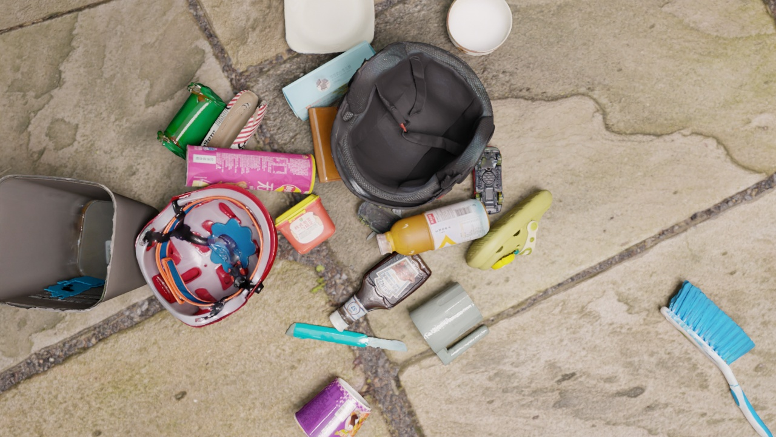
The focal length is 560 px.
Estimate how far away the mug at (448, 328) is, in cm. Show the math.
Edge pixels: (433, 296), (469, 347)
Physical span: about 10.9 cm
Apparent span = sqrt((469 - 433)^2 + (347 - 296)^2) = 62 px
Distance = focal length * physical span / apparent span = 560 * 10.9 / 62 = 98.5 cm
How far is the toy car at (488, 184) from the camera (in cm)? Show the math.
Edge pixels: (486, 146), (489, 214)
Physical span: about 12.0 cm
Apparent span = sqrt((489 - 486)^2 + (214 - 146)^2) = 68 px
Distance = focal length * physical span / apparent span = 560 * 12.0 / 68 = 98.8 cm
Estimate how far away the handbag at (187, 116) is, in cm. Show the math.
Edge pixels: (210, 88), (168, 149)
Physical span: about 13.0 cm
Apparent span = sqrt((210 - 168)^2 + (149 - 88)^2) = 74 px
Distance = focal length * physical span / apparent span = 560 * 13.0 / 74 = 98.4 cm
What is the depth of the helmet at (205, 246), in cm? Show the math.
Edge pixels: (149, 286), (268, 212)
Physical span: about 23.9 cm
Apparent span = sqrt((268 - 149)^2 + (286 - 212)^2) = 140 px
Distance = focal length * physical span / apparent span = 560 * 23.9 / 140 = 95.6 cm
